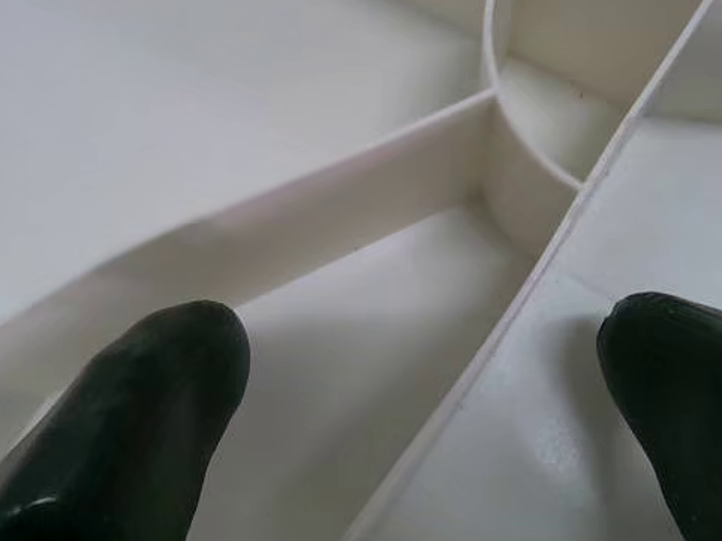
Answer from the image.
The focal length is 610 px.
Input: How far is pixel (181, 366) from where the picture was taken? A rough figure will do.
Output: 8 centimetres
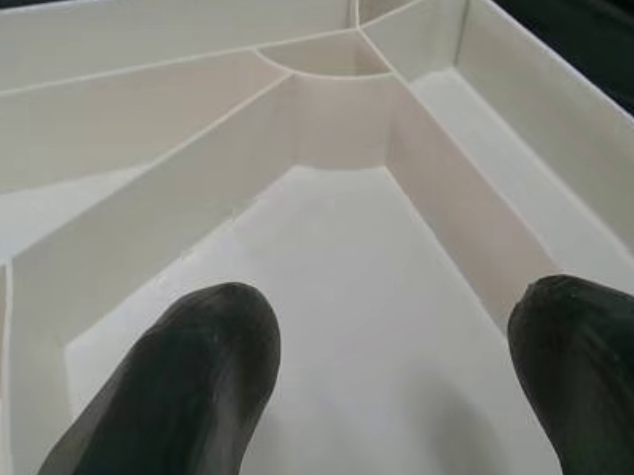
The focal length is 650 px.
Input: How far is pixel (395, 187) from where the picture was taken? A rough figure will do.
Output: 20 centimetres
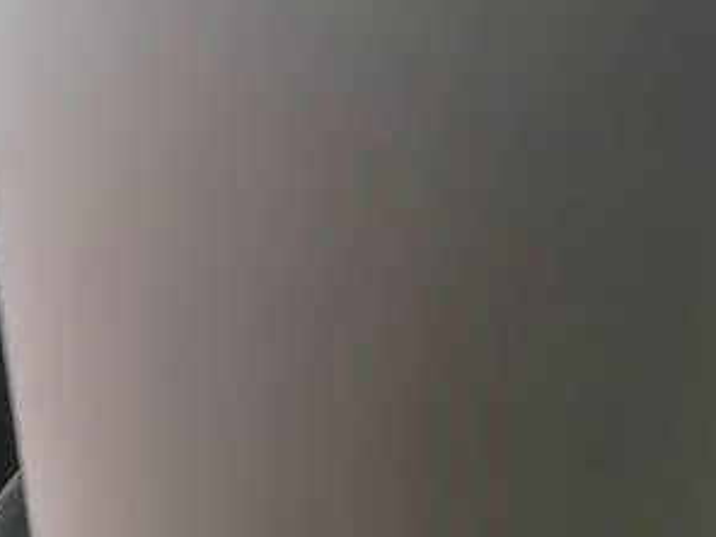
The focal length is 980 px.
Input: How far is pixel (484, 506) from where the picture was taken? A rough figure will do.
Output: 5 centimetres
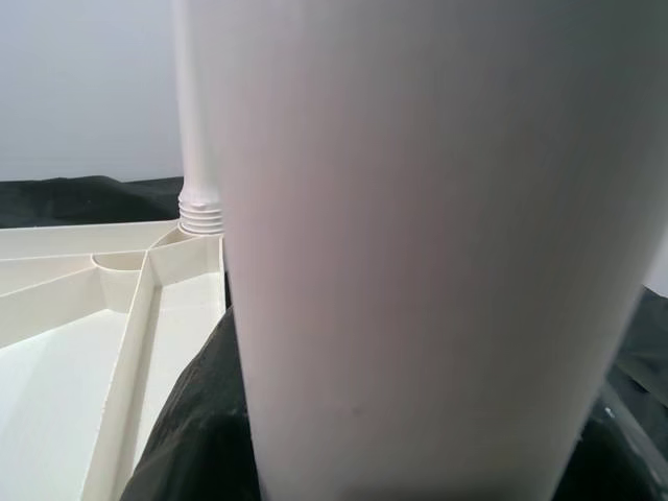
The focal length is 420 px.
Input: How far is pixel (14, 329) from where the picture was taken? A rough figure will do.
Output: 25 centimetres
